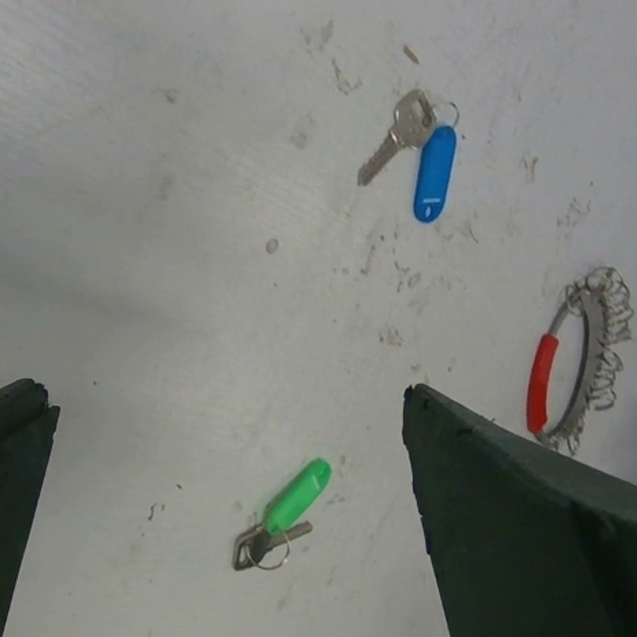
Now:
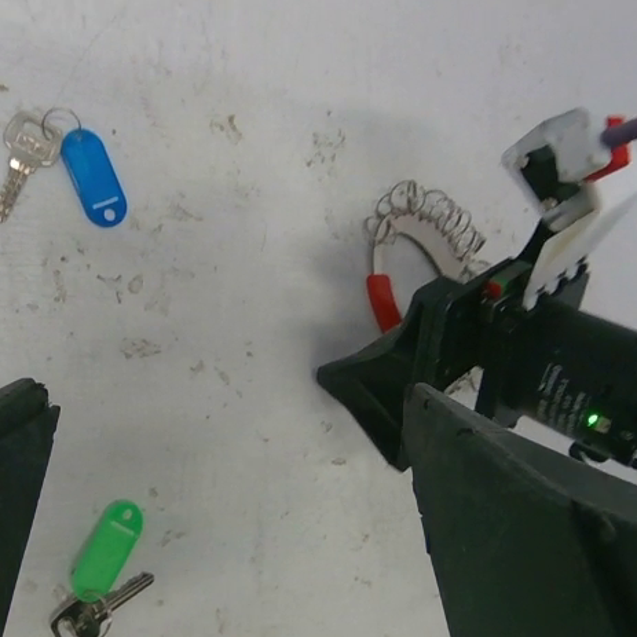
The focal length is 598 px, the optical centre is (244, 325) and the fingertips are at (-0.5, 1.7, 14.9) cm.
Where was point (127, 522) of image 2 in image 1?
[319, 477]
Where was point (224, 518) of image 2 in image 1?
[373, 497]
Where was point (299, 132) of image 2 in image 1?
[566, 192]
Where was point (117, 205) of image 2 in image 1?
[436, 205]
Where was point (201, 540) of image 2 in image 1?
[352, 508]
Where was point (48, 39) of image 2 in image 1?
[463, 28]
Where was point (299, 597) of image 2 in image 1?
[383, 575]
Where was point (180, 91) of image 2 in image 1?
[518, 120]
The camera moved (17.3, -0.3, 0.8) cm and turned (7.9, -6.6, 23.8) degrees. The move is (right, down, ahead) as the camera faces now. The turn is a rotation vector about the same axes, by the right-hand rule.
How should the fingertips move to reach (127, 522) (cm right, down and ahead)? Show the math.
In image 1: (319, 477)
Lens distortion: small
Without the rotation = (319, 477) rotated by (-7.9, 6.6, -23.8) degrees = (470, 510)
Shift in x = 470 − 127 = 343 px
Pixels from centre = 470 − 244 = 226 px
Depth = (focal length × move right − pixels from centre × move ahead) ÷ shift = (598 × 17.3 − 226 × 0.8) ÷ 343 = (10345.4 − 180.8) ÷ 343 = 10164.6 ÷ 343 = 29.6 cm
Right of the camera = (x − centre x) × depth ÷ focal length = (127 − 244) × 29.6 ÷ 598 = -5.8 cm
Down from the camera = (y − centre y) × depth ÷ focal length = (522 − 325) × 29.6 ÷ 598 = 9.8 cm
From the fingertips = (right, down, depth) − fingertips = (-5.8, 9.8, 29.6) − (-0.5, 1.7, 14.9) = (-5.3, 8.1, 14.7) cm
Between the fingers? no
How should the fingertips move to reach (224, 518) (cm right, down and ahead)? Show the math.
In image 1: (373, 497)
Lens distortion: small
Without the rotation = (373, 497) rotated by (-7.9, 6.6, -23.8) degrees = (535, 508)
Shift in x = 535 − 224 = 311 px
Pixels from centre = 535 − 244 = 291 px
Depth = (focal length × move right − pixels from centre × move ahead) ÷ shift = (598 × 17.3 − 291 × 0.8) ÷ 311 = (10345.4 − 232.8) ÷ 311 = 10112.6 ÷ 311 = 32.5 cm
Right of the camera = (x − centre x) × depth ÷ focal length = (224 − 244) × 32.5 ÷ 598 = -1.1 cm
Down from the camera = (y − centre y) × depth ÷ focal length = (518 − 325) × 32.5 ÷ 598 = 10.5 cm
From the fingertips = (right, down, depth) − fingertips = (-1.1, 10.5, 32.5) − (-0.5, 1.7, 14.9) = (-0.6, 8.8, 17.6) cm
Between the fingers? no
